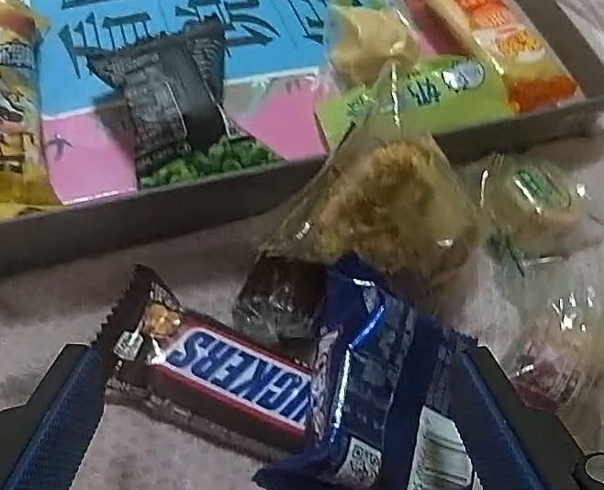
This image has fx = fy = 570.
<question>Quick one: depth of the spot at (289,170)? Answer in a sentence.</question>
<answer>It's about 16.7 centimetres away.</answer>
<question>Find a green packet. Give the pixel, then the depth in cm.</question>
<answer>(422,99), 20.5 centimetres</answer>
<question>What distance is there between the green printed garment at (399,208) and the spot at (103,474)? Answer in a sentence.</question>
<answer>There isn't a green printed garment in this view.</answer>
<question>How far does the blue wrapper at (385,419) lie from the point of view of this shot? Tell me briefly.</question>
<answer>13.7 centimetres or so.</answer>
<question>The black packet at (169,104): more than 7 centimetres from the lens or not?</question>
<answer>yes</answer>
